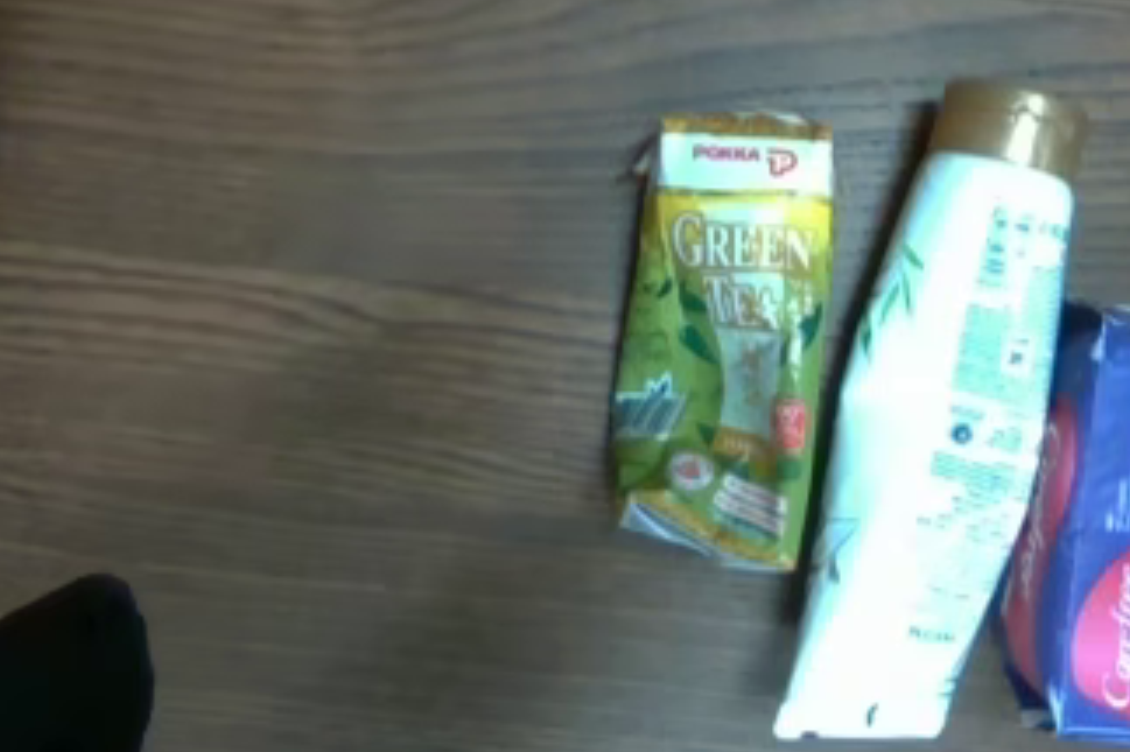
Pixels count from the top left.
Quick question, how long is the green packet at (715, 393)? Use inches.
Answer:
~5.0 in.
Depth estimate for the green packet at (715, 393), please. Use inches.
Answer:
~13.6 in.
